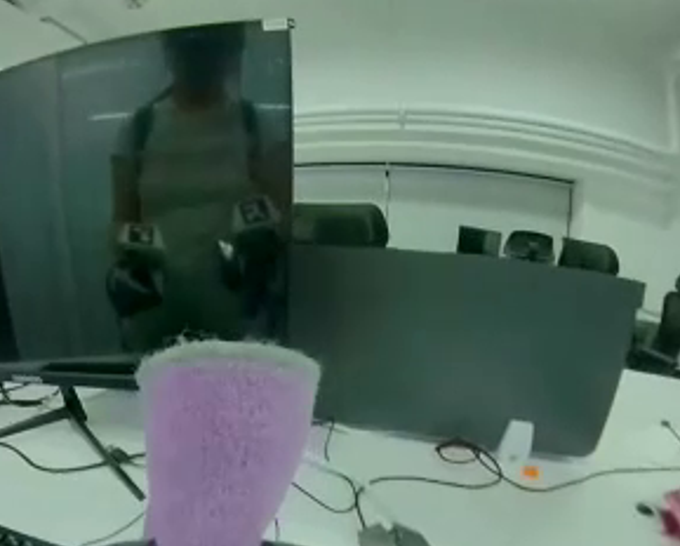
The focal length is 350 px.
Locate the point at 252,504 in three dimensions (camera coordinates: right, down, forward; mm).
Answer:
(-20, 61, 80)

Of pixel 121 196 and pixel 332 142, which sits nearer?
pixel 121 196

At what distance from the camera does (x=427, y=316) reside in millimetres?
462

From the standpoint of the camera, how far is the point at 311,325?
1.545ft

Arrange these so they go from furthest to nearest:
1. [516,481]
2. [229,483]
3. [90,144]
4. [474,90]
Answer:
[474,90], [516,481], [90,144], [229,483]

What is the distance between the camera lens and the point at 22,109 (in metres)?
0.271

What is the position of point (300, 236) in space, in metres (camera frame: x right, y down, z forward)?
(-0.127, -0.121, 1.202)

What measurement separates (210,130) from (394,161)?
330.1 centimetres

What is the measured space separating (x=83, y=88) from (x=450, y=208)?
3584 millimetres

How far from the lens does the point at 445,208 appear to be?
361.2 centimetres

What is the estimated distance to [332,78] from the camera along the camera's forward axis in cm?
321.5

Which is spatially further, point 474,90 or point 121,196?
point 474,90

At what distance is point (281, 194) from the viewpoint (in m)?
0.335

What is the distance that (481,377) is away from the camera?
1.505 feet

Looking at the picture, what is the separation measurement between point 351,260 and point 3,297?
0.424 metres

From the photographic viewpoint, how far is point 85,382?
0.311 metres

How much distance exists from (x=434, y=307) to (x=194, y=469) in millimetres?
411
